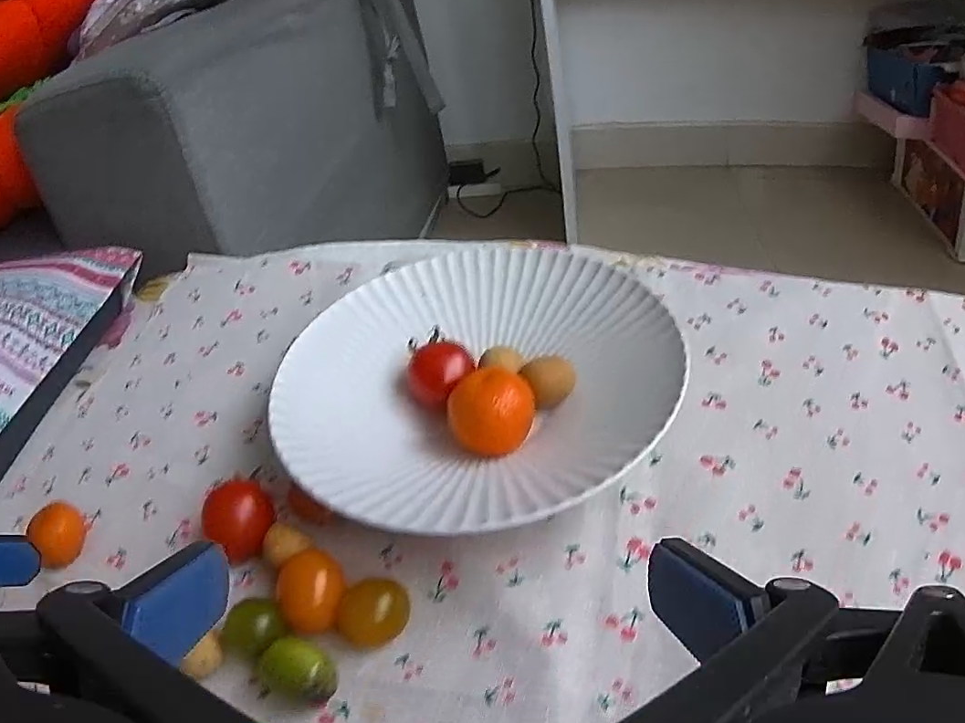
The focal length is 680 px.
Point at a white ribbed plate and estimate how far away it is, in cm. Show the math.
Position in the image: (353, 463)
Endpoints: (270, 390), (684, 390)
Size in pixels = 684 − 270 = 414 px
Actual size ≈ 20.8 cm
Distance = focal length × actual size ÷ size in pixels = 680 × 20.8 ÷ 414 = 34.2 cm
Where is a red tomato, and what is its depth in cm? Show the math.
Position in the image: (440, 373)
Endpoints: (415, 400), (457, 343)
Size in pixels = √((457 − 415)² + (400 − 343)²) = 71 px
Actual size ≈ 3.8 cm
Distance = focal length × actual size ÷ size in pixels = 680 × 3.8 ÷ 71 = 36.4 cm
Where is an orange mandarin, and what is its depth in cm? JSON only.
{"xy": [490, 410], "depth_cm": 32.1}
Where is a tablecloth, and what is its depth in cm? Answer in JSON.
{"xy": [854, 463], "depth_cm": 29.8}
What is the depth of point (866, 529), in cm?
26.8
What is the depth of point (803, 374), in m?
0.35
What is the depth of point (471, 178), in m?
1.31
